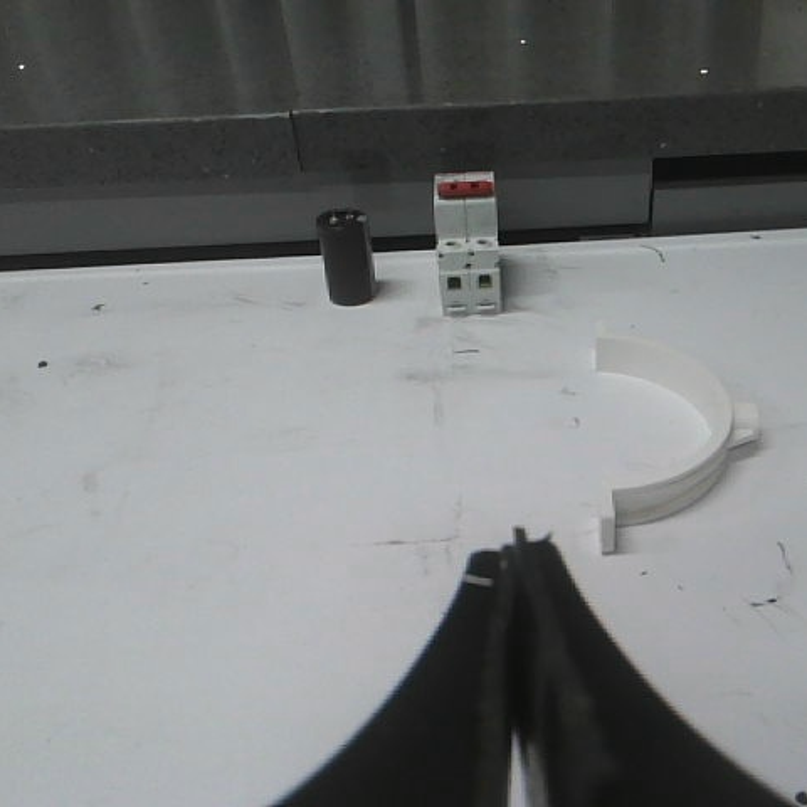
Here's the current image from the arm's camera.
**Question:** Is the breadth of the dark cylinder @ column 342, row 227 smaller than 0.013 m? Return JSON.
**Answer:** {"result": false}

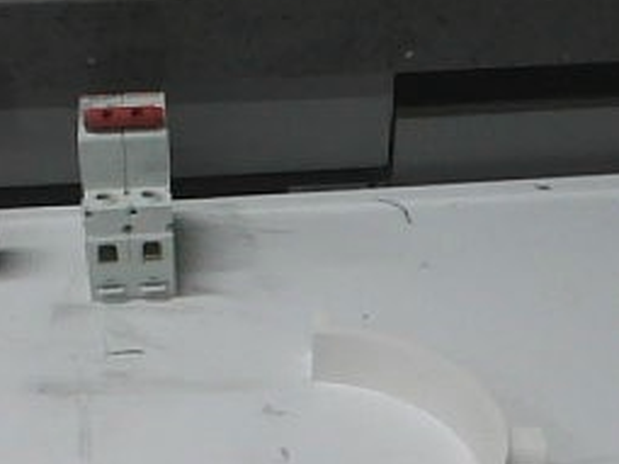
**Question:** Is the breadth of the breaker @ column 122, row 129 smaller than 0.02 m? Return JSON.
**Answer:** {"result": false}

